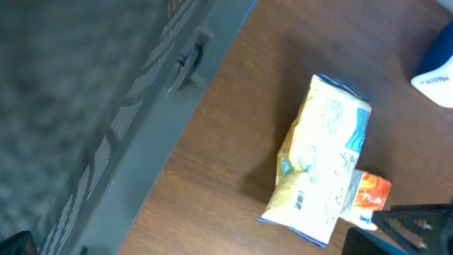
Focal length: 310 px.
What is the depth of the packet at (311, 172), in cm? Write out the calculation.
Actual size: about 20.5 cm
Edge pixels: (293, 230), (342, 82)
Apparent size = sqrt((342 - 293)^2 + (230 - 82)^2) = 156 px
Depth = focal length * actual size / apparent size = 310 * 20.5 / 156 = 40.7 cm
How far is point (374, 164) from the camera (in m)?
0.473
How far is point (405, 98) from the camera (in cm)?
48.1
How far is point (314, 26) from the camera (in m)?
0.447
